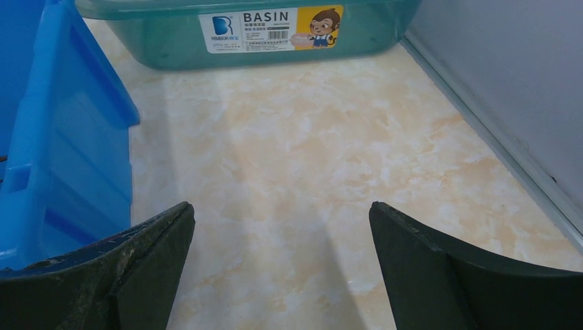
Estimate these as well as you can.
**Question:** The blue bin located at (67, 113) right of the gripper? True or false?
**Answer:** false

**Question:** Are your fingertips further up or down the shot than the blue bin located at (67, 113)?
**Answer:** down

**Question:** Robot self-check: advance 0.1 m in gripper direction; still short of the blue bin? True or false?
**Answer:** false

